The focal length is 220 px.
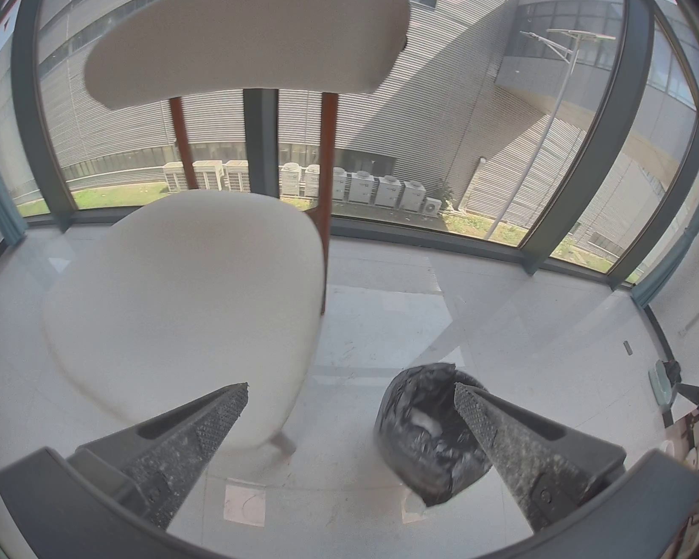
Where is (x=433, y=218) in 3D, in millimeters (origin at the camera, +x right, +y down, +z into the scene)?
(398, -289, 985)

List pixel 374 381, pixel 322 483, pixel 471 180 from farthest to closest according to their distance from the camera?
pixel 471 180 → pixel 374 381 → pixel 322 483

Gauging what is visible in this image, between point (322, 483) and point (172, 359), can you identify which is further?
point (322, 483)

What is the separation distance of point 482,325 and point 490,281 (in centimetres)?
28.3

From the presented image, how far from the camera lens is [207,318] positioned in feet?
0.665

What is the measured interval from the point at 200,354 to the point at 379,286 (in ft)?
2.316

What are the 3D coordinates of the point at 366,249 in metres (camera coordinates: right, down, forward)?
(0.076, -0.133, 0.962)

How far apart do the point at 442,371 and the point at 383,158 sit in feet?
2.528

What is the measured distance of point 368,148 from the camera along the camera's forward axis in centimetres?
77.2

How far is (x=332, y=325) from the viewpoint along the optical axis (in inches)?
27.63

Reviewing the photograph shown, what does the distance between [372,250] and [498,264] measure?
706mm

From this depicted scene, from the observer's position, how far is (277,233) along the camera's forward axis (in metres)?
0.313

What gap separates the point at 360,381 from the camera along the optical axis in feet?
1.962

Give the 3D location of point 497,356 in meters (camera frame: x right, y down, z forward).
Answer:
(0.549, 0.286, 0.702)

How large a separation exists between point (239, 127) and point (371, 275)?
763mm

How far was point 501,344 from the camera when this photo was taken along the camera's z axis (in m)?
0.740

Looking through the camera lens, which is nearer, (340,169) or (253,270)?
(253,270)

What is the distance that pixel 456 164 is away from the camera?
31.11 inches

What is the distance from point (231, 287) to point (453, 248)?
102.8 centimetres

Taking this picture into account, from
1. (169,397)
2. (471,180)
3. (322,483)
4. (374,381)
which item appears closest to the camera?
(169,397)

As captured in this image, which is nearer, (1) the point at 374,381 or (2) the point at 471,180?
(1) the point at 374,381

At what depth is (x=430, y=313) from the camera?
0.790 meters

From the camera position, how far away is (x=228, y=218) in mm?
307
